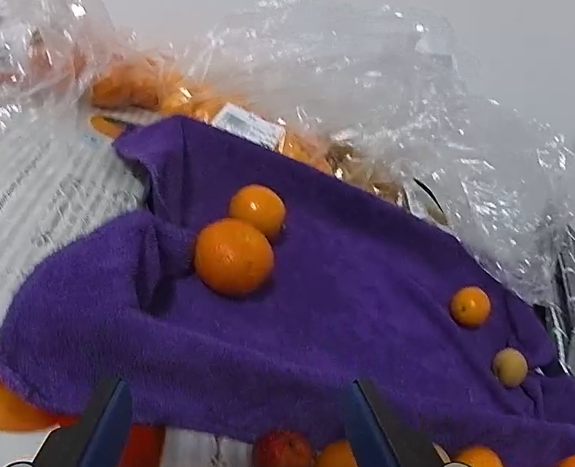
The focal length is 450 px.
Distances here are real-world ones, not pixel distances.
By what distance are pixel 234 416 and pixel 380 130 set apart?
0.345 m

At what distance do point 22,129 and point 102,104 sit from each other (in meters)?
0.096

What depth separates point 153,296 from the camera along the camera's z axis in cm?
19.1

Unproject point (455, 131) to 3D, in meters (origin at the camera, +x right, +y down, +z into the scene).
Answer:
(0.170, -0.105, 0.424)

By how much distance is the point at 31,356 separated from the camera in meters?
0.131

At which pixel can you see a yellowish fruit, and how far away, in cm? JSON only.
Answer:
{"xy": [509, 368], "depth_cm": 28.6}

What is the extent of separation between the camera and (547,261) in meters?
0.409

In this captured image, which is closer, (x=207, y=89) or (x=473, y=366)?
(x=473, y=366)

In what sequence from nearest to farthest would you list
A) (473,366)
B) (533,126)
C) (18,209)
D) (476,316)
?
(18,209)
(473,366)
(476,316)
(533,126)

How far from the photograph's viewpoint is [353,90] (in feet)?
1.426

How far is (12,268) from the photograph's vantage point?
171mm

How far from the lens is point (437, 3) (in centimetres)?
45.0

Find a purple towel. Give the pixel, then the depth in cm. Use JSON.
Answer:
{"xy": [282, 321], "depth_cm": 23.1}

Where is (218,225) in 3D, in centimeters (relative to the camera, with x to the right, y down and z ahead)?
(-3.4, -0.4, 22.1)

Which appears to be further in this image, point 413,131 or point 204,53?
point 413,131

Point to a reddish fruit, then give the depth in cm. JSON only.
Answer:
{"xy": [282, 459], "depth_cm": 14.7}

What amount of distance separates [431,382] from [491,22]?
442mm

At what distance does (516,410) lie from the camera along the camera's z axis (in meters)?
0.268

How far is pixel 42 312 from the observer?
0.442ft

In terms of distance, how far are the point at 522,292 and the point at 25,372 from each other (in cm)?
38.8
